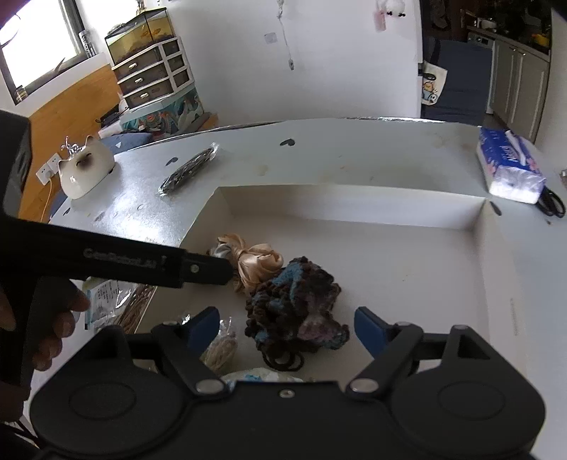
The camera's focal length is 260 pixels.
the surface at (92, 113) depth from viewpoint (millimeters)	1061
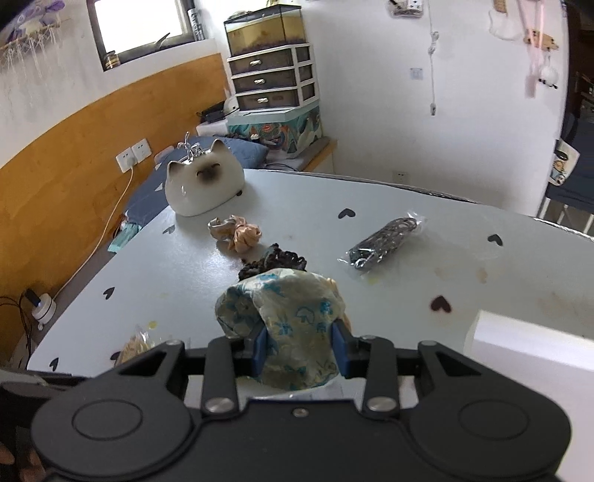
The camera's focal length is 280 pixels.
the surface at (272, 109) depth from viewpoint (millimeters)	1082
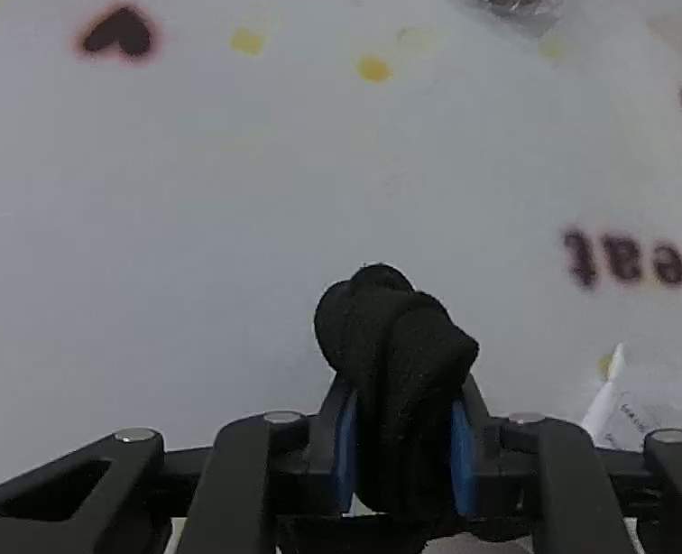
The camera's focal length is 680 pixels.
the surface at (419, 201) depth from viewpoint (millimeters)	243
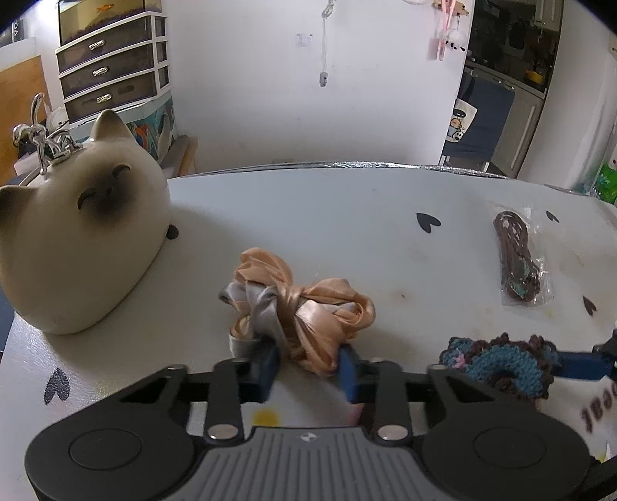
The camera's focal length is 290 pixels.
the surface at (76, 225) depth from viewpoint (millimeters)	133
